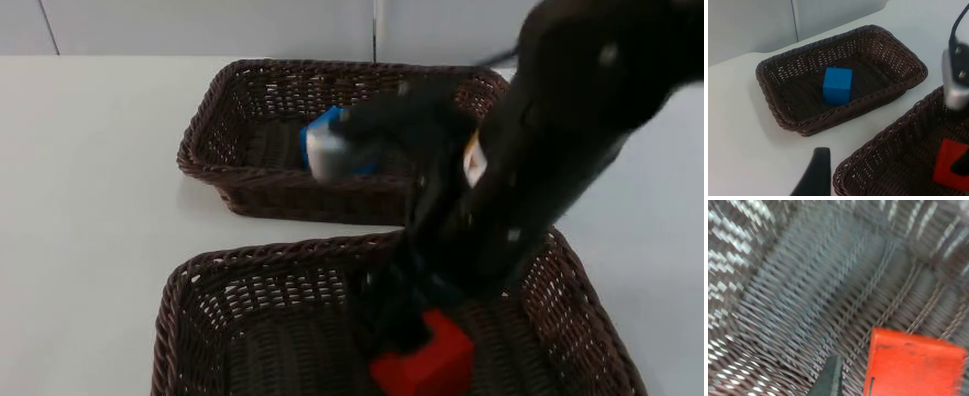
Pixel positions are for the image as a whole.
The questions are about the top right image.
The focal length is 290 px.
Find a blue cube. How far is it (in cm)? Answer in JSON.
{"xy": [837, 85], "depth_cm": 52.1}
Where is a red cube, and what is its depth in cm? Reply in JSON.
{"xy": [950, 164], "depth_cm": 41.1}
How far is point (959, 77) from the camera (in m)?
0.293
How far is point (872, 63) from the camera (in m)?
0.633
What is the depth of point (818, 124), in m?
0.469
